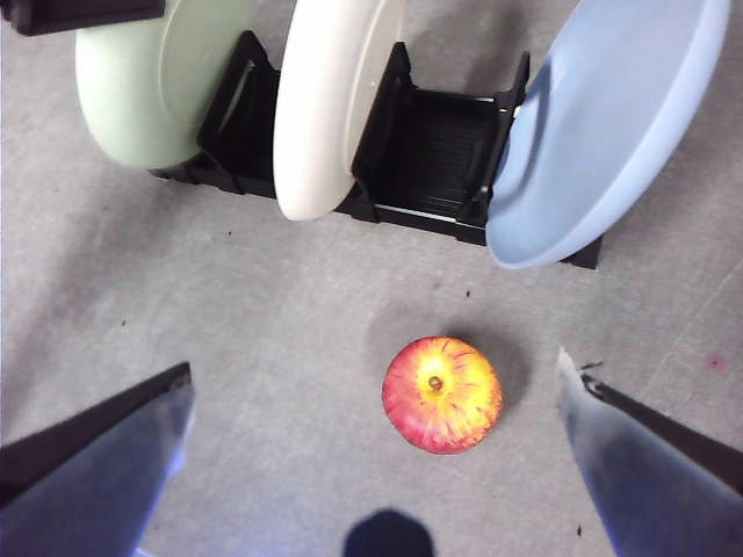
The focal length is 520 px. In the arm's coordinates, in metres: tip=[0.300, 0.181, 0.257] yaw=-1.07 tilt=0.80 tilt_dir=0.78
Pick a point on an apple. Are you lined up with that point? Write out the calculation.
Apple: pixel (441, 393)
Going straight down, the gripper lands at: (475, 448)
Offset right in the picture ≈ -0.012 m
Offset up in the picture ≈ 0.026 m
Picture right, in the arm's axes = (cos(yaw), sin(yaw)) = (cos(-1.07), sin(-1.07)) = (0.480, -0.877)
Picture up, in the arm's axes = (-sin(yaw), cos(yaw)) = (0.877, 0.480)
Move = offset right × picture right + offset up × picture up = -0.012 × (0.480, -0.877) + 0.026 × (0.877, 0.480) = (0.017, 0.023) m
Goal = tip + move = (0.300, 0.181) + (0.017, 0.023) = (0.317, 0.204) m
Length of the move = √(0.017² + 0.023²) = 0.029 m
Lined up (within 0.02 m)? 0.029 ≥ 0.02, so no
